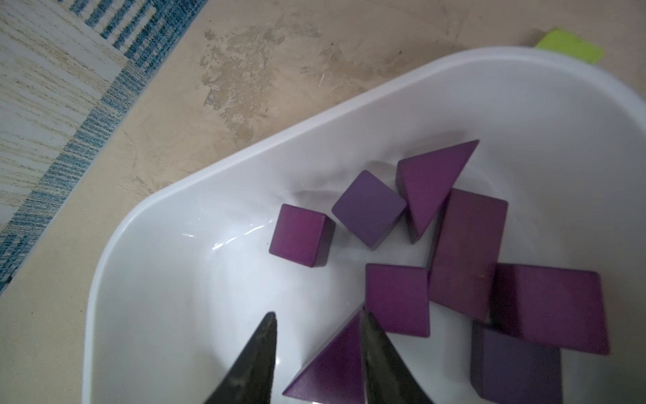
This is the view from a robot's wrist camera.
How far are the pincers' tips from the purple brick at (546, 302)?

3.9 in

